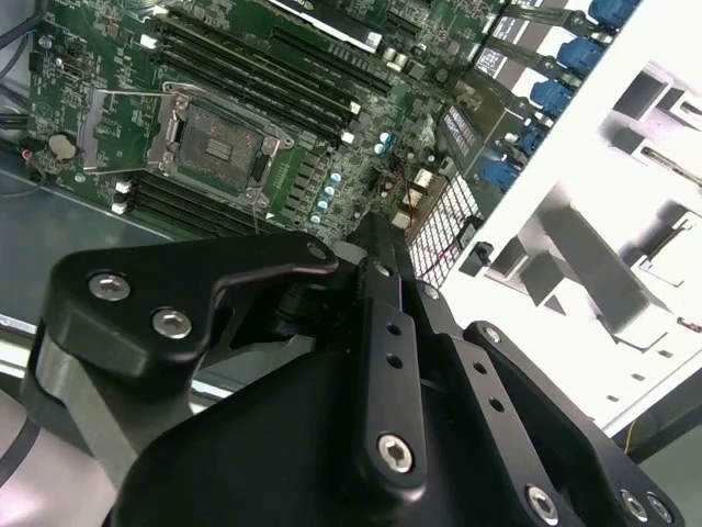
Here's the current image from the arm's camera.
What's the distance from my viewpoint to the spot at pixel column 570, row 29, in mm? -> 198 mm
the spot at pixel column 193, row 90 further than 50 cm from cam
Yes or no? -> no
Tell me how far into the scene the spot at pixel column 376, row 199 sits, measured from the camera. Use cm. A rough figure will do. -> 36 cm
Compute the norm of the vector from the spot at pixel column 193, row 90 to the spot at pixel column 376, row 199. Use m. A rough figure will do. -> 0.16 m
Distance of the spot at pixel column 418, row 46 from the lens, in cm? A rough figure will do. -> 30 cm
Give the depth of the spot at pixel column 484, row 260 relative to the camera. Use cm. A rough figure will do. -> 21 cm
